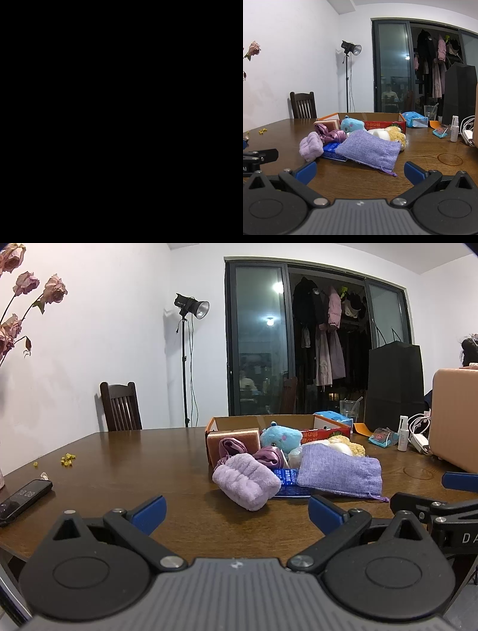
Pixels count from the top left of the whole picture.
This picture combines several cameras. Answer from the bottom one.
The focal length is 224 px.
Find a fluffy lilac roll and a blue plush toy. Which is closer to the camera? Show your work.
Fluffy lilac roll: at (246, 482), depth ~ 27.8 cm
Blue plush toy: at (280, 437), depth ~ 40.7 cm
Comparison: 27.8 < 40.7
Closer: fluffy lilac roll
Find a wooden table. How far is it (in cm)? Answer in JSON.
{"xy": [143, 458], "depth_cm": 51.9}
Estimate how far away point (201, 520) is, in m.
0.265
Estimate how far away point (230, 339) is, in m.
2.002
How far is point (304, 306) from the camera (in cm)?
243.4
